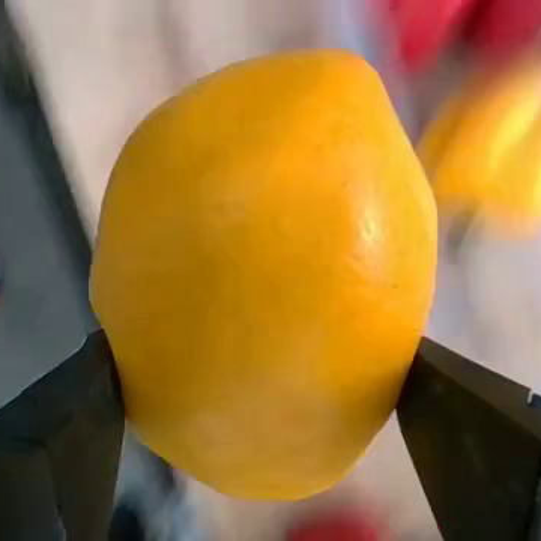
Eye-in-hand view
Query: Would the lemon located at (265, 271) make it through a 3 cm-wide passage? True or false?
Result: False
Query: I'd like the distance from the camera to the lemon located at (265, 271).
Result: 3 in
